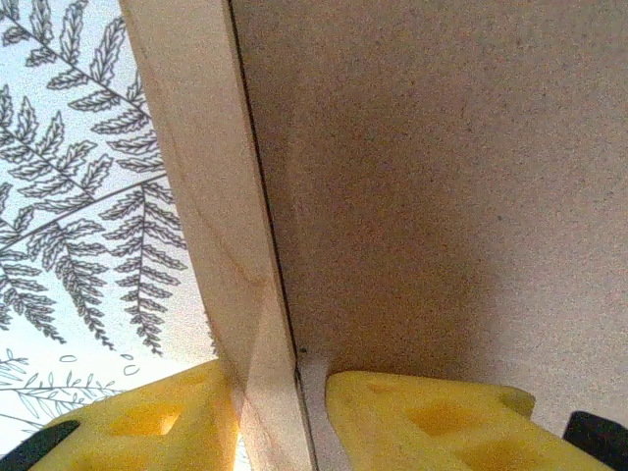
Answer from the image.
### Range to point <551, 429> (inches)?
2.3 inches

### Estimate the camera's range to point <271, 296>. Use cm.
8.1 centimeters

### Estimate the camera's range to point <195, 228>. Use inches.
3.0 inches

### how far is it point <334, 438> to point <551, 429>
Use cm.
6.1 centimeters

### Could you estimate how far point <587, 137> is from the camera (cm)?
7.3 centimeters

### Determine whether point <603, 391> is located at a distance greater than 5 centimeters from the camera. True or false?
true

